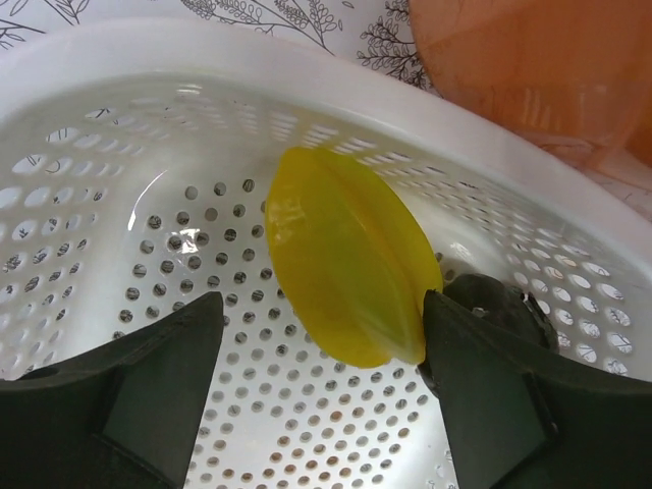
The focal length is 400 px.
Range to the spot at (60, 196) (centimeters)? About 12.5 centimeters.
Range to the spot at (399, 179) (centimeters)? About 16.0 centimeters.
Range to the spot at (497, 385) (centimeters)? About 8.3 centimeters.
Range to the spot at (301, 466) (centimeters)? About 22.5 centimeters.
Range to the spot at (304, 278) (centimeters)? About 14.2 centimeters.
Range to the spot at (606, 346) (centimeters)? About 15.2 centimeters.
